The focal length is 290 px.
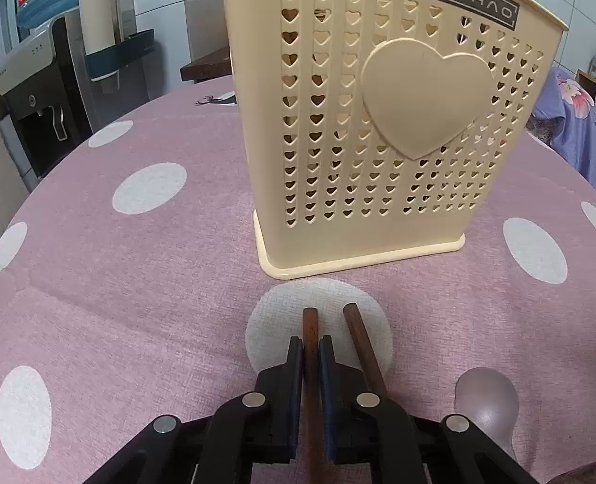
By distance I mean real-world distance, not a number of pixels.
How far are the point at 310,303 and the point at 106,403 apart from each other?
122mm

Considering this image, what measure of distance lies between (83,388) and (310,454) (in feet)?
0.41

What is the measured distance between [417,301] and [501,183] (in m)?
0.18

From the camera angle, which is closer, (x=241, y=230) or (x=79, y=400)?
(x=79, y=400)

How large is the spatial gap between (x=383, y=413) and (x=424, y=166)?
0.10m

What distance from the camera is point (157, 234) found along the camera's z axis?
0.18 metres

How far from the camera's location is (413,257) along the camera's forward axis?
0.16 m

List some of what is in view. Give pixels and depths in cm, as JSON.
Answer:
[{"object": "cream heart-pattern utensil holder", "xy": [381, 144], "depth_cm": 10.3}, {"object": "brown wooden chopstick", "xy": [309, 327], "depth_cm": 13.0}, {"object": "pale spoon", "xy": [489, 398], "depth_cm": 10.4}, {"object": "pink dotted tablecloth", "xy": [122, 309], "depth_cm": 14.2}]

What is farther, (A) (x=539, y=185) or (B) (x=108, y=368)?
(A) (x=539, y=185)

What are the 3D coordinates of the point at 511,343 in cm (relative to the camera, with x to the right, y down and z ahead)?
(12.2, 5.5, 12.3)

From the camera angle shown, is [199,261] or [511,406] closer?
[511,406]

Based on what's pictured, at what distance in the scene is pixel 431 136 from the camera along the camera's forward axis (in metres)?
0.10

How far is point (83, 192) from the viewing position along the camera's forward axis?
22.6cm

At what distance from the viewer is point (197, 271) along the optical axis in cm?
15.9

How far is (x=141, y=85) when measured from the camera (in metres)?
0.65

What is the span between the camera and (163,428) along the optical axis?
60 mm

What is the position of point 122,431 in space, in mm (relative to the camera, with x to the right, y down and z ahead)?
(-86, 87, 96)

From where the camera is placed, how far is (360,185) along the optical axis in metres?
0.12
